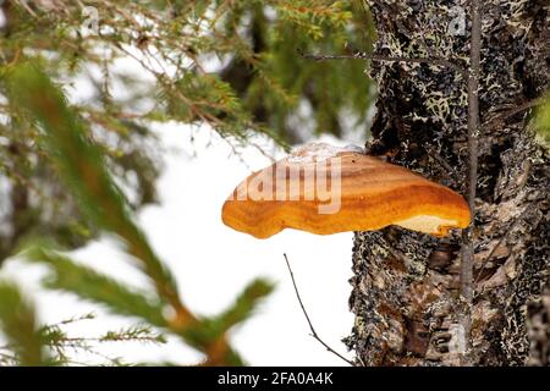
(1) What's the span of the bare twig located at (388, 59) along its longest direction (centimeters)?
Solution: 12.4 centimeters
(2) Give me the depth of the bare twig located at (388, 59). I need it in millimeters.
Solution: 713 millimeters
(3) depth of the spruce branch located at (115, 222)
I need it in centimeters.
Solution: 49.7 centimeters
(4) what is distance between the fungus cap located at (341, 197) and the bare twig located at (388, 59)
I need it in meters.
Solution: 0.105 meters
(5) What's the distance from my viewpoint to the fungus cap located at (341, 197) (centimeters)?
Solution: 70.5 centimeters
